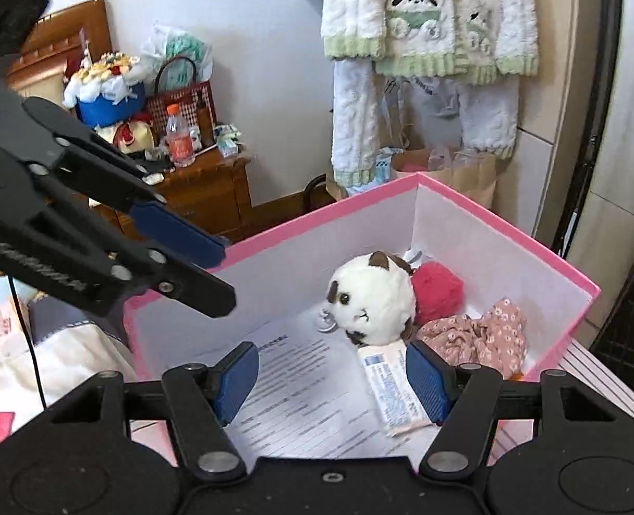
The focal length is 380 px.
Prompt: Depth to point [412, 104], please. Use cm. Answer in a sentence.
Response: The estimated depth of point [412, 104] from the camera is 134.0 centimeters.

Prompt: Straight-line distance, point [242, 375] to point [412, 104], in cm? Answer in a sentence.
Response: The estimated distance from point [412, 104] to point [242, 375] is 141.4 centimeters.

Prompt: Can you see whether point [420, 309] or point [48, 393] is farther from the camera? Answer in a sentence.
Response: Of point [420, 309] and point [48, 393], the one with the larger depth is point [48, 393].

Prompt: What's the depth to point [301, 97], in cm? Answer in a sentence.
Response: The camera is separated from point [301, 97] by 139.4 centimeters.

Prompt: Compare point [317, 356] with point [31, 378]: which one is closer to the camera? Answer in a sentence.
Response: Looking at point [317, 356] and point [31, 378], the camera sits closer to point [317, 356].

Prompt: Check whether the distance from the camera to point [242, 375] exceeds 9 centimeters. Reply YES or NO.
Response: YES

